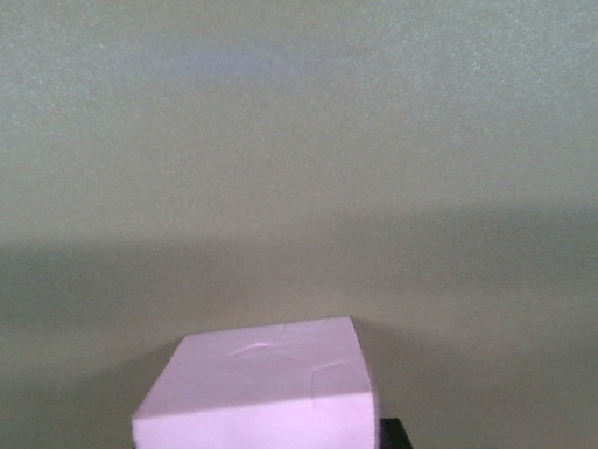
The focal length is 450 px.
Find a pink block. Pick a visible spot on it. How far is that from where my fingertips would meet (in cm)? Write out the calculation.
Where the fingertips would meet: pixel (278, 433), depth ≈ 16.4 cm
Pink block: pixel (254, 427), depth ≈ 11.9 cm
Forward = object depth - fingertip depth = 11.9 - 16.4 = -4.5 cm
Right of the fingertips ≈ -0.3 cm
Down from the fingertips ≈ -1.8 cm
Straight-line distance = sqrt(forward^2 + right^2 + down^2) = sqrt((-4.5)^2 + (-0.3)^2 + (-1.8)^2) = 4.9 cm
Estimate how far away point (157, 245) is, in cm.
16.4
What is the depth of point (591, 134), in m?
0.161
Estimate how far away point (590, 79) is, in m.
0.157
